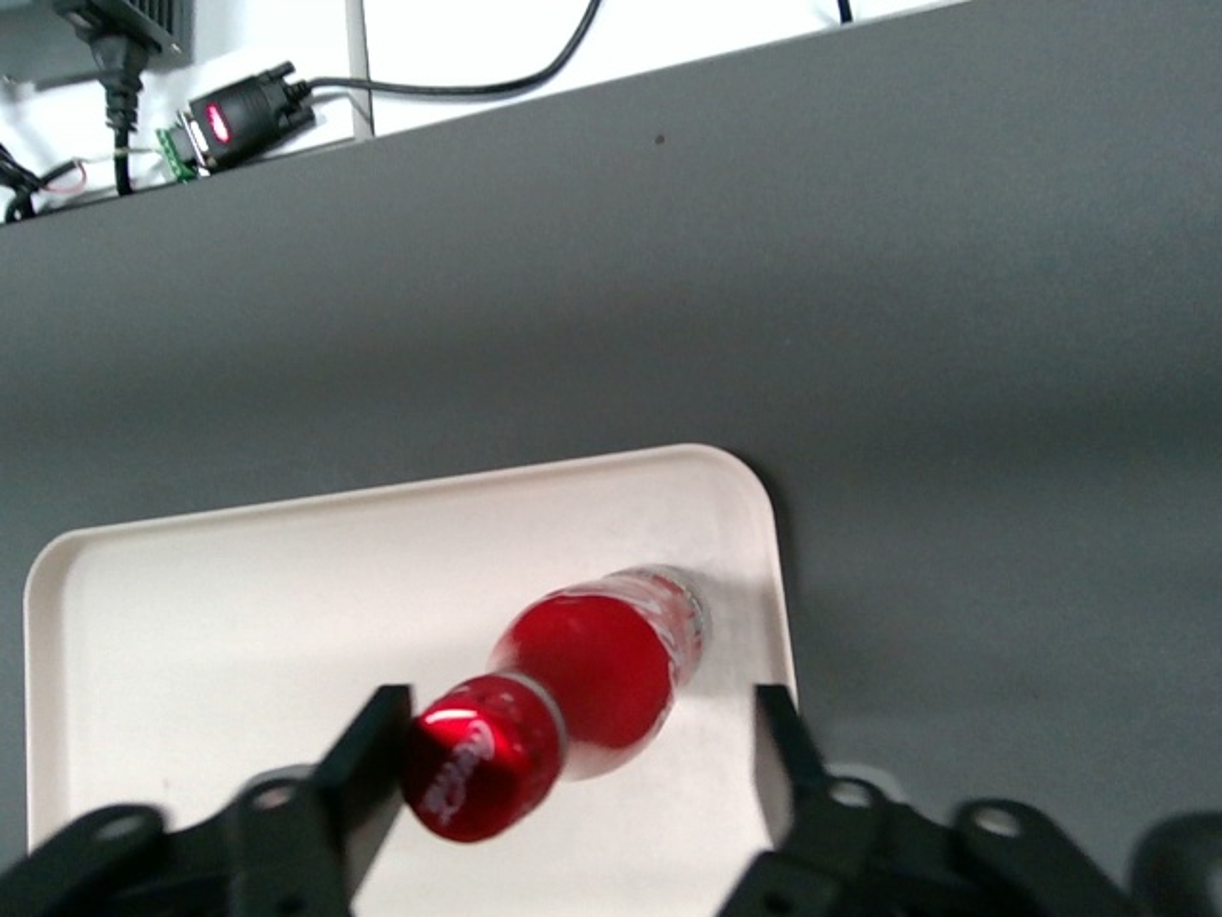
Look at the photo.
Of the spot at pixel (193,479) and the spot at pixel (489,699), the spot at pixel (193,479) is lower.
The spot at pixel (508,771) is 0.184 meters above the table.
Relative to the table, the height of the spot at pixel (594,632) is 0.130 meters.
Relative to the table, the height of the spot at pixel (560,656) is 0.143 meters.
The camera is 0.312 meters above the table.
